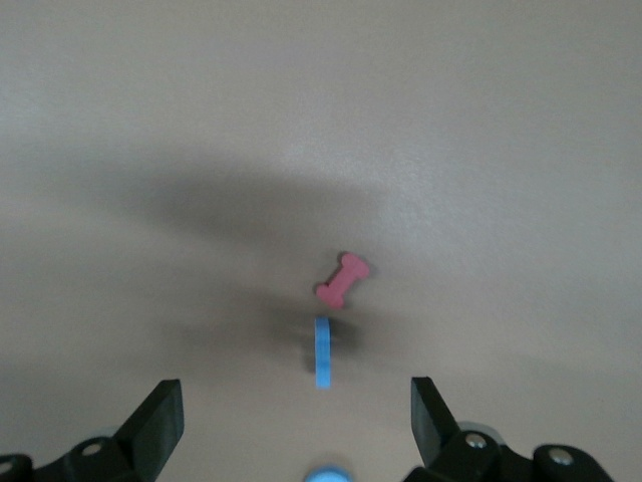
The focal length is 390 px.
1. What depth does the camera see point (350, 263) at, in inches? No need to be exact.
Depth: 9 in.
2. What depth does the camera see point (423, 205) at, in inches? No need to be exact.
Depth: 9 in.
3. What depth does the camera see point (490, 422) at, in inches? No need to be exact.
Depth: 10 in.
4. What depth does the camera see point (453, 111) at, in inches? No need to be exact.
Depth: 9 in.
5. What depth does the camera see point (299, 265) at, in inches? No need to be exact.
Depth: 9 in.
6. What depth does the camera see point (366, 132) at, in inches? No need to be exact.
Depth: 9 in.
